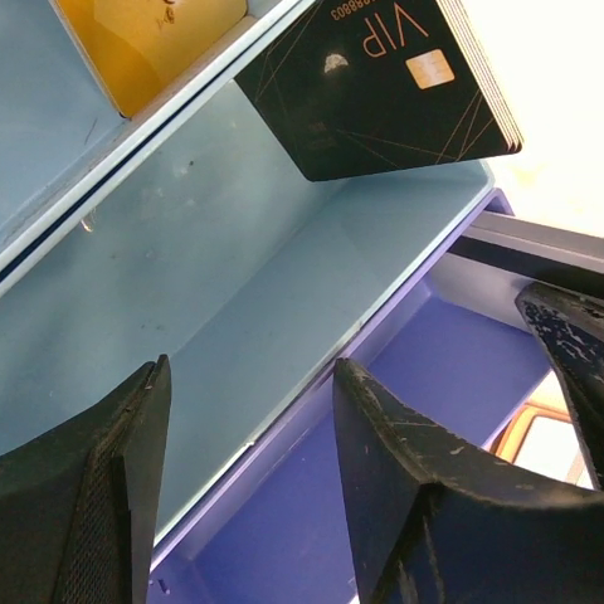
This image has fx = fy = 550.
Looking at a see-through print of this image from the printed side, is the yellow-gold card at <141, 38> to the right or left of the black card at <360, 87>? Left
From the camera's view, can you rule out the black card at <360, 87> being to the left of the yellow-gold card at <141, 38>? Yes
